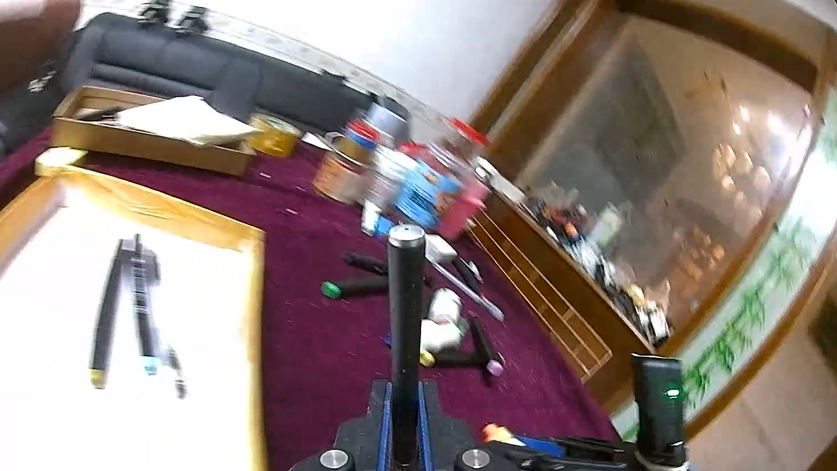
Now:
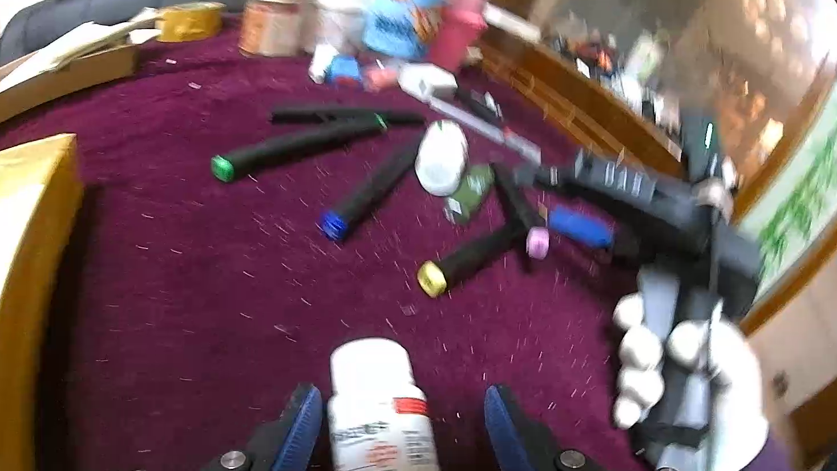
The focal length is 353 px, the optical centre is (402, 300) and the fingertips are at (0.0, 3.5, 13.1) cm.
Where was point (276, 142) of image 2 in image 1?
[360, 282]
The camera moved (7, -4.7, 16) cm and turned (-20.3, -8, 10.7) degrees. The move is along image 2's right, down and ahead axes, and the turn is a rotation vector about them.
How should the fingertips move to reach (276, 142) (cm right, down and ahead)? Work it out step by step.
Match in image 1: (360, 282)
Lens distortion: too large to triangulate
Depth ≈ 20.4 cm
Right of the camera ≈ -8.2 cm
Down from the camera ≈ -10.3 cm
From the fingertips = (right, down, depth) − fingertips = (-8.2, -10.3, 20.4) − (0.0, 3.5, 13.1) = (-8.2, -13.8, 7.3) cm
Between the fingers? no
